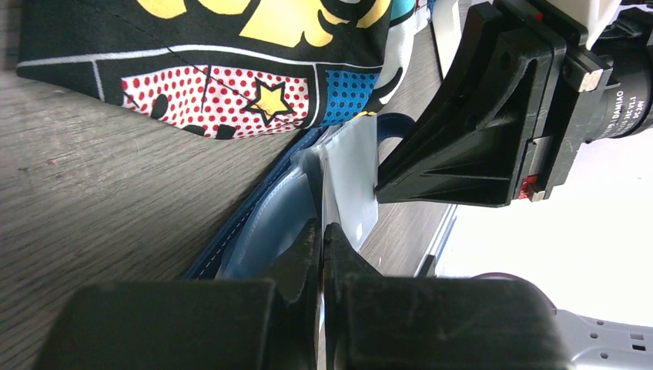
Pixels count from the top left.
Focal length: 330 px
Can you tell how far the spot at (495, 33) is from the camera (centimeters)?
~16.5 centimeters
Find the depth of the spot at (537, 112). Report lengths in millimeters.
~155 millimeters
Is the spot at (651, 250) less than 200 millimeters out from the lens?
Nope
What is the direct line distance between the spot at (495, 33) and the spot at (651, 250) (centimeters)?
~58.0 centimeters
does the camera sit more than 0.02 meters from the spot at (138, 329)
Yep
